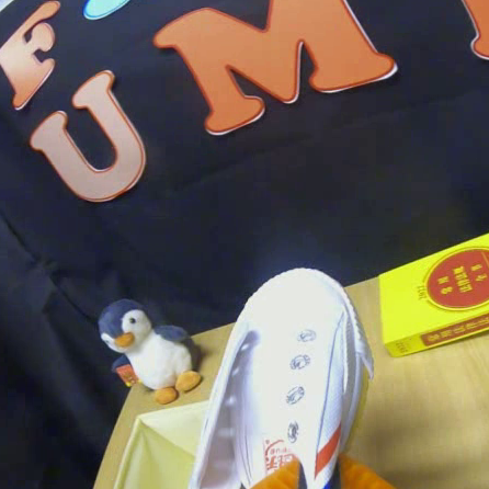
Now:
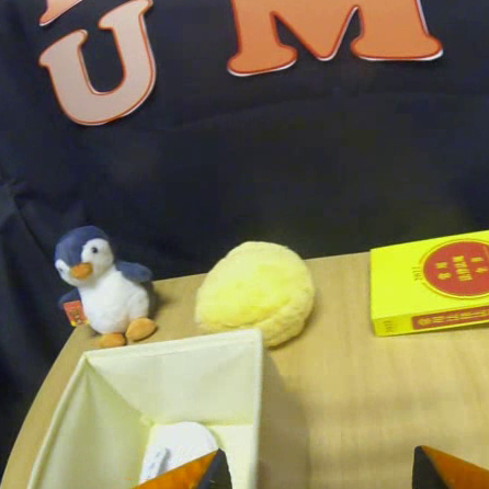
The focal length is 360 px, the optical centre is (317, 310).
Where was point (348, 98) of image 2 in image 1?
[325, 133]
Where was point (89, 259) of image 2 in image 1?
[129, 329]
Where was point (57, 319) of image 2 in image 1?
[114, 381]
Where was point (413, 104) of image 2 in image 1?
[384, 126]
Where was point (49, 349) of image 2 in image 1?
[112, 407]
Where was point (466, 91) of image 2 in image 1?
[430, 101]
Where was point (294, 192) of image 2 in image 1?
[300, 232]
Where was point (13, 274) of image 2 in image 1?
[65, 342]
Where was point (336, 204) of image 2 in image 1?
[341, 236]
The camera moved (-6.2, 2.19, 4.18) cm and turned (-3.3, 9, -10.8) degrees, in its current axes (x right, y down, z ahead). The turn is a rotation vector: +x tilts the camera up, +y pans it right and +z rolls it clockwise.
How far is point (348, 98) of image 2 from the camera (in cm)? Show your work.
Match in image 1: (325, 133)
Lens distortion: too large to triangulate
Depth ≈ 51.1 cm
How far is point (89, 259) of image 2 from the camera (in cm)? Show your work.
Match in image 1: (129, 329)
Lens distortion: too large to triangulate
Depth ≈ 47.5 cm
